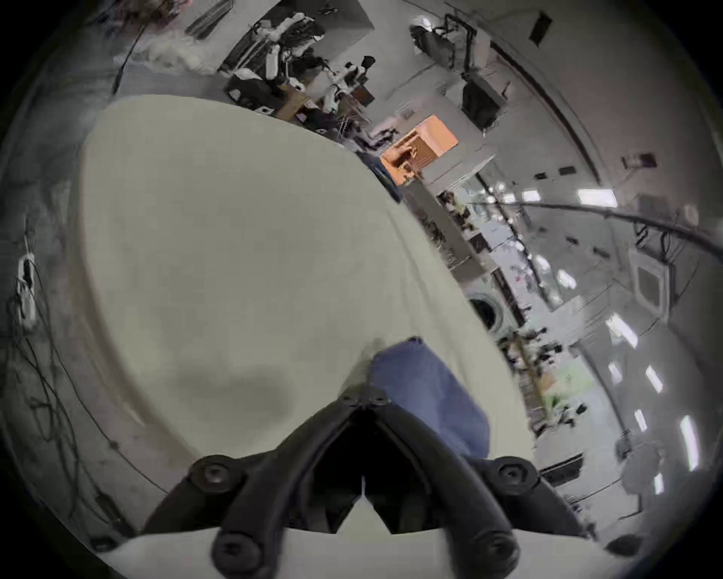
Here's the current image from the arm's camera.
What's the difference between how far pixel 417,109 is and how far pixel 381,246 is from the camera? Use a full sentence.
Behind pixel 381,246, at a greater camera distance, sits pixel 417,109, by 399.1 cm.
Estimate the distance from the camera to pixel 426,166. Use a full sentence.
The distance between the lens and pixel 426,166 is 520.5 cm.
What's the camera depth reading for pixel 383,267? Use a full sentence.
The depth at pixel 383,267 is 36.8 cm.
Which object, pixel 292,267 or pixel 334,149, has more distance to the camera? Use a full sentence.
Of pixel 292,267 and pixel 334,149, the one farther from the camera is pixel 334,149.
